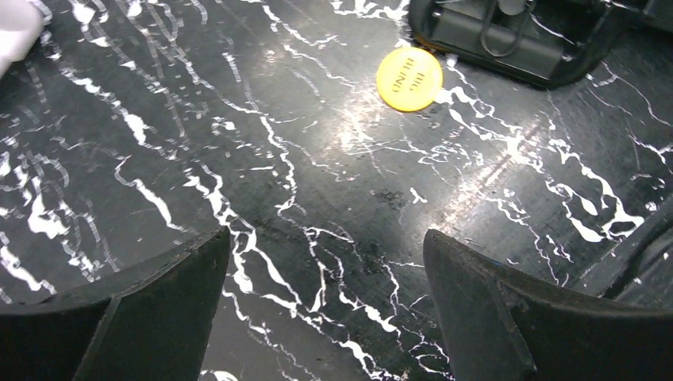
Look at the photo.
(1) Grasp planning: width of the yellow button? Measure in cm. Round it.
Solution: 5
